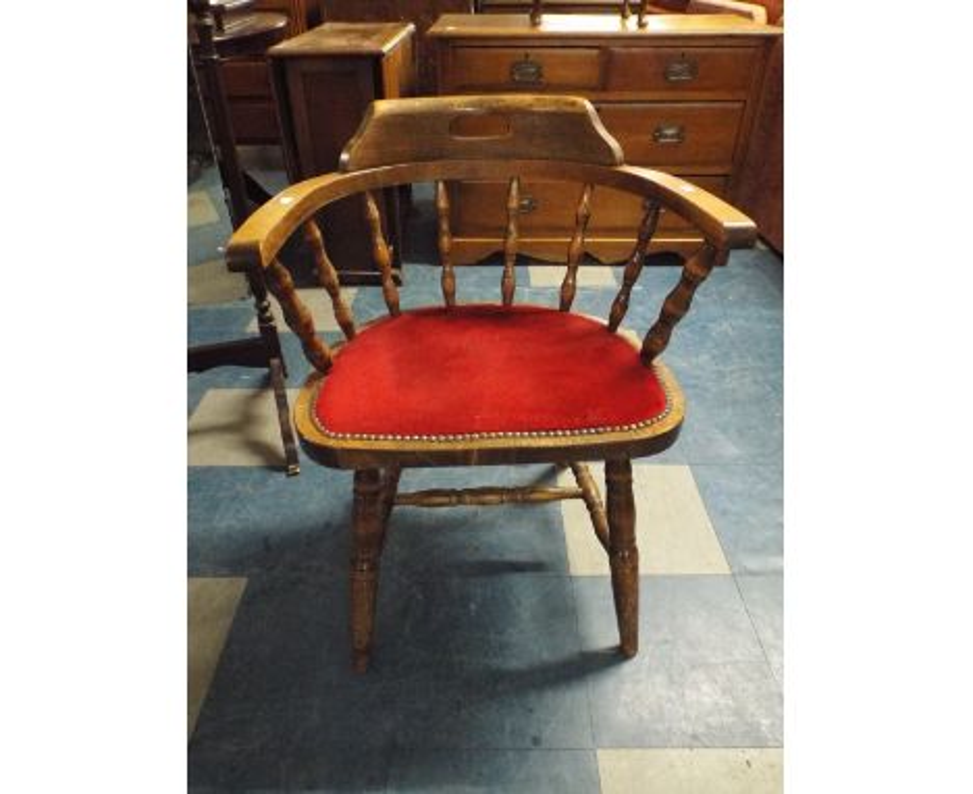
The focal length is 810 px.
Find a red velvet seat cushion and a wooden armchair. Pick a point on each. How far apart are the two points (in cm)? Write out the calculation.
Red velvet seat cushion: pixel (485, 377), depth: about 98.3 cm
Wooden armchair: pixel (485, 346), depth: about 105.2 cm
Difference across the image: about 4.2 cm
Depth difference = 105.2 - 98.3 = 6.9 cm
Straight-line distance = sqrt(difference across the image^2 + depth difference^2) = sqrt(4.2^2 + 6.9^2) = 8.1 cm
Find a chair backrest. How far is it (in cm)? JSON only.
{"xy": [481, 156], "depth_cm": 111.0}
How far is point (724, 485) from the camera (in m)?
1.448
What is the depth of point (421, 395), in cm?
95.0
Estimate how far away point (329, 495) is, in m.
1.421
